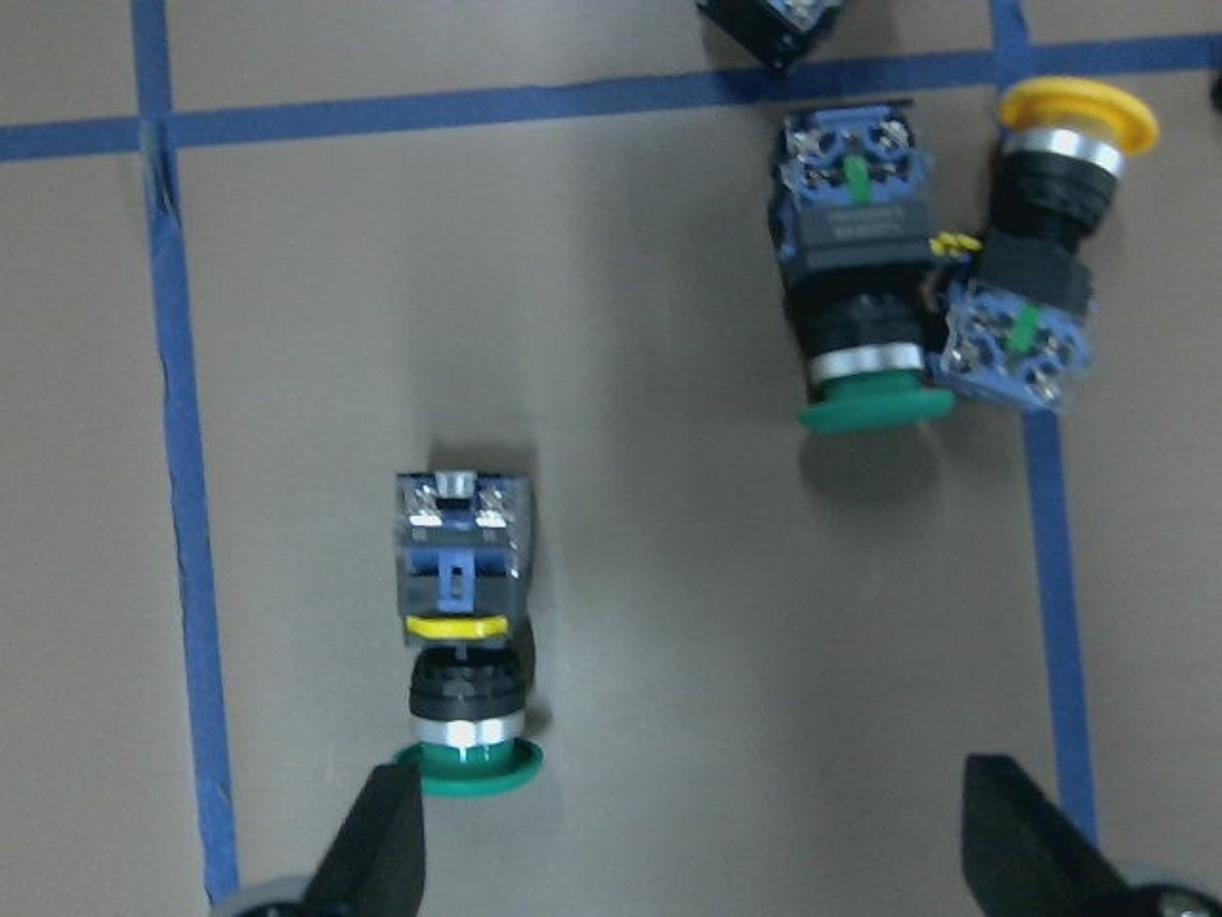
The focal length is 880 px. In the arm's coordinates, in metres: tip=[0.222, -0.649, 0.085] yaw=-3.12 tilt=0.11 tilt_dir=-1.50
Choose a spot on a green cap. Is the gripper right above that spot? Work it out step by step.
Green cap: at (871, 400)
Where the gripper would land: (662, 667)
Gap right in the image ≈ 0.053 m
Gap up in the image ≈ 0.073 m
Image right, in the arm's axes = (cos(yaw), sin(yaw)) = (cos(-3.12), sin(-3.12)) = (-1.000, -0.022)
Image up, in the arm's axes = (-sin(yaw), cos(yaw)) = (0.022, -1.000)
Move = gap right × image right + gap up × image up = 0.053 × (-1.000, -0.022) + 0.073 × (0.022, -1.000) = (-0.051, -0.074) m
New position = tip + move = (0.222, -0.649) + (-0.051, -0.074) = (0.171, -0.723) m
Distance to move = √((-0.051)² + (-0.074)²) = 0.090 m
Lined up (within 0.02 m)? 0.090 ≥ 0.02, so no
